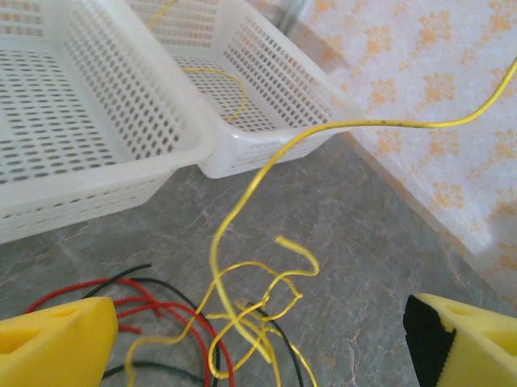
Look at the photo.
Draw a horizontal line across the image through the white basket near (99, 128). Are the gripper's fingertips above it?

No

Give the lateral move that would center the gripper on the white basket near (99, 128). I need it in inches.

7.1 in left

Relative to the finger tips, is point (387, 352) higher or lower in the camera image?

Lower

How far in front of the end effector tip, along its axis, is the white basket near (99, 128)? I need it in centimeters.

Approx. 28.2 cm

